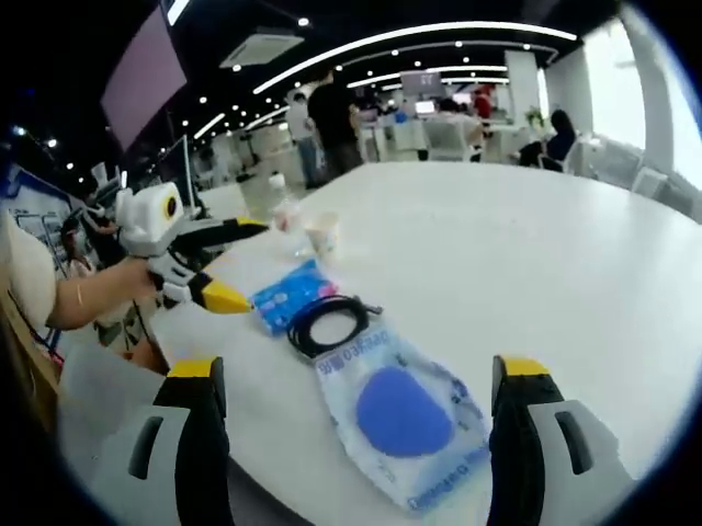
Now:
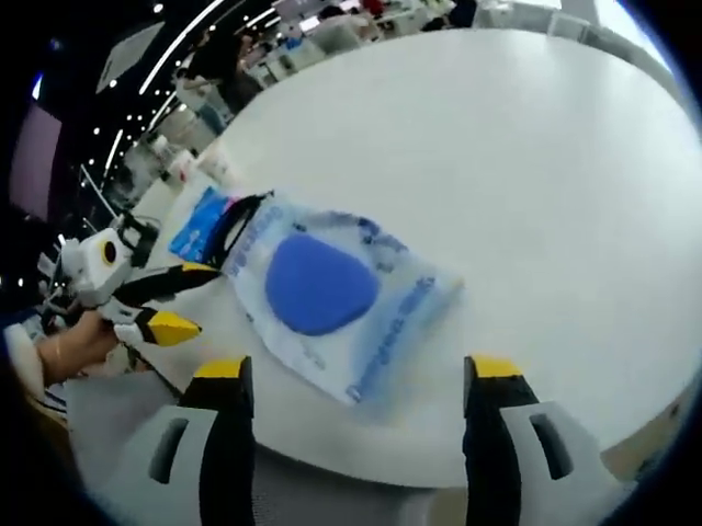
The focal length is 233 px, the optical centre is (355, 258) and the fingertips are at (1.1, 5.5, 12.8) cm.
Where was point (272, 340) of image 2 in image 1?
[352, 448]
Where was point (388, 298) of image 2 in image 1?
[459, 448]
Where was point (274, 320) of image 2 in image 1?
[358, 431]
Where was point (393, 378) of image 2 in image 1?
[448, 500]
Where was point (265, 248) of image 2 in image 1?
[366, 365]
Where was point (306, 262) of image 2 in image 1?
[400, 396]
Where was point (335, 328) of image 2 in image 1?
[409, 455]
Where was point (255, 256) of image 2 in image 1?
[353, 368]
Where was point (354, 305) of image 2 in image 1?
[430, 445]
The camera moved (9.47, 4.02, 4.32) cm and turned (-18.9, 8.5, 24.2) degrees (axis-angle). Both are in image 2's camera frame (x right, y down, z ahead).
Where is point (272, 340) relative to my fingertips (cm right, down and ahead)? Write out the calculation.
In image 1: (352, 448)
Lens distortion: too large to triangulate
Depth ≈ 16.7 cm
Right of the camera ≈ -6.5 cm
Down from the camera ≈ 6.4 cm
Offset = (right, down, depth) − fingertips = (-6.5, 6.4, 16.7) − (1.1, 5.5, 12.8) = (-7.6, 0.9, 3.9) cm
Would closing now pinch that exact spot? no
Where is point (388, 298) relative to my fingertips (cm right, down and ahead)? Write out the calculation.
In image 1: (459, 448)
Lens distortion: too large to triangulate
Depth ≈ 14.9 cm
Right of the camera = (x − centre x) × depth ÷ focal length = (388 − 355) × 14.9 ÷ 233 = 2.1 cm
Down from the camera = (y − centre y) × depth ÷ focal length = (298 − 258) × 14.9 ÷ 233 = 2.6 cm
Offset = (right, down, depth) − fingertips = (2.1, 2.6, 14.9) − (1.1, 5.5, 12.8) = (1.0, -2.9, 2.1) cm
Would closing now pinch that exact spot? no
